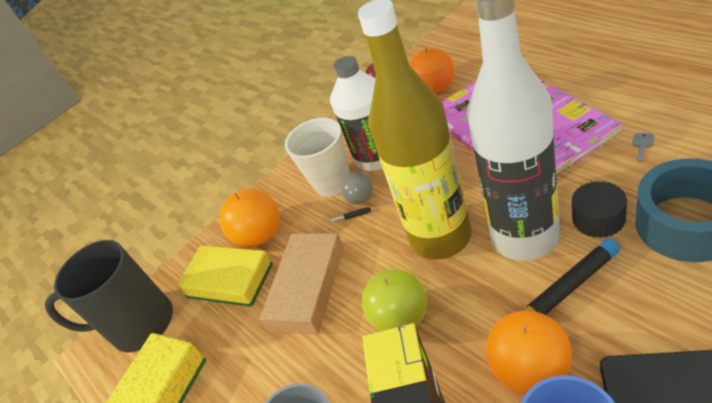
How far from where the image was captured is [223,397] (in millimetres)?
630

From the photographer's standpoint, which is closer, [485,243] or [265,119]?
[485,243]

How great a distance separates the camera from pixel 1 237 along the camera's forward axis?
2.192 metres

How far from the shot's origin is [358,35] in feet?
8.084

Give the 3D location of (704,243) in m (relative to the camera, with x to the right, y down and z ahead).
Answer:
(0.334, 0.041, 0.560)

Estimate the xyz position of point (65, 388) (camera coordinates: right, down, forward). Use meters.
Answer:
(-0.798, 0.513, 1.601)

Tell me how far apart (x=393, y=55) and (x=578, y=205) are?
0.274 meters

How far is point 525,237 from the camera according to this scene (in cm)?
61.1

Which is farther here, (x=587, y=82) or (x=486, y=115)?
(x=587, y=82)

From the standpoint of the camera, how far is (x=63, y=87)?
271.0cm

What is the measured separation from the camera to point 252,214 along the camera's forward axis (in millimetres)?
727

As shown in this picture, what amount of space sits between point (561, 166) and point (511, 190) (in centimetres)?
17.9

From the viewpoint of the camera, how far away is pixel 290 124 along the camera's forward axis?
215.8 centimetres

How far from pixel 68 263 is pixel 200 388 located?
21.5 centimetres

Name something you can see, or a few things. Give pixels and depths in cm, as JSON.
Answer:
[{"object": "key", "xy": [642, 143], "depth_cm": 70.3}, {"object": "marker", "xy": [574, 277], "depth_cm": 58.8}]

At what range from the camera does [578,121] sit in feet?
2.455

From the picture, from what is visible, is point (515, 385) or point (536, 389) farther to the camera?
point (515, 385)

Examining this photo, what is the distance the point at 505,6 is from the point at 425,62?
1.312 ft
